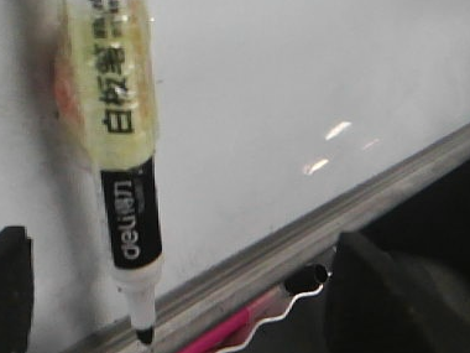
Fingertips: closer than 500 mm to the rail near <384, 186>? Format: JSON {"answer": true}
